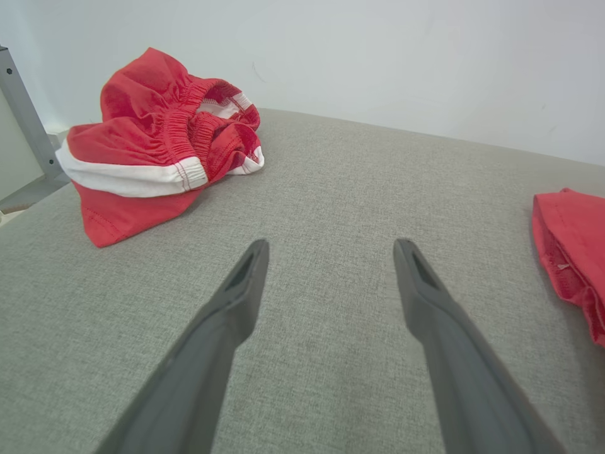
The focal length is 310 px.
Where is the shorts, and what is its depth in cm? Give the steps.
Location: (157, 145)
Opposite edges: (115, 72), (190, 204)
Apparent size = √((190 − 115)² + (204 − 72)²) = 152 px
Actual size ≈ 11.7 cm
Distance = focal length × actual size / apparent size = 310 × 11.7 / 152 = 23.9 cm
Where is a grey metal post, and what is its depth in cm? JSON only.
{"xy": [18, 107], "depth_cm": 63.5}
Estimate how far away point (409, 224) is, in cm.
25.2
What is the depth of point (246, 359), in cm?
17.5
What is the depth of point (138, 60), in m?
0.259
